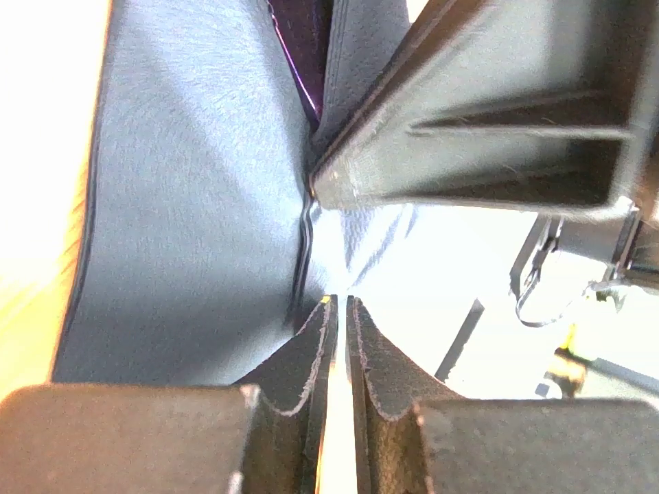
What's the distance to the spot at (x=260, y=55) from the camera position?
0.108 m
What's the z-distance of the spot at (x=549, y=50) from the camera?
0.094 m
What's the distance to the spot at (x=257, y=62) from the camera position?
0.108 m
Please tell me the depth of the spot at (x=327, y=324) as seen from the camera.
0.115 m
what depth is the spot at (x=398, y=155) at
0.116 m
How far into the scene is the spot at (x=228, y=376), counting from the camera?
0.131 m
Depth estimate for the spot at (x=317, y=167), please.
0.131 m
